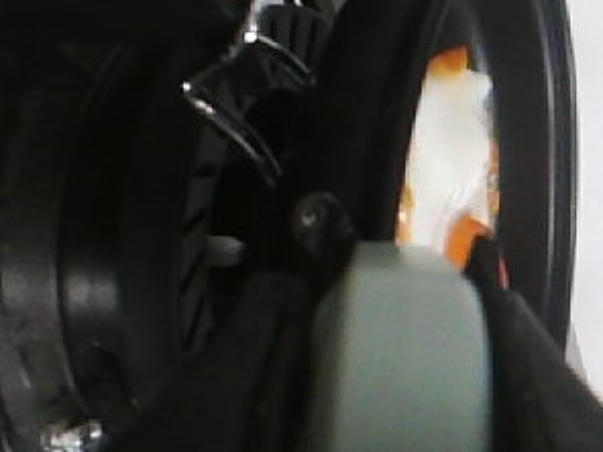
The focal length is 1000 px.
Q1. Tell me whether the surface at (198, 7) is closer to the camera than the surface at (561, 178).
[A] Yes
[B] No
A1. [A]

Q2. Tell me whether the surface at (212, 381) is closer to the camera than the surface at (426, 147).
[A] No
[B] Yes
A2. [B]

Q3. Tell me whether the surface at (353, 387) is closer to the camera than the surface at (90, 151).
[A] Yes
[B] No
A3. [A]

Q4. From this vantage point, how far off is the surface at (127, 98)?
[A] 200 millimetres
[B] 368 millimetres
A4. [A]

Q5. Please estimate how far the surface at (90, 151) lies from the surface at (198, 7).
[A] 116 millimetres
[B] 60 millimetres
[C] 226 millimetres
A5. [B]

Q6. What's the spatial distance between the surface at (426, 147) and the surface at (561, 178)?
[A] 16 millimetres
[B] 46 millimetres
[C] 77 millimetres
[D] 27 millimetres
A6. [C]

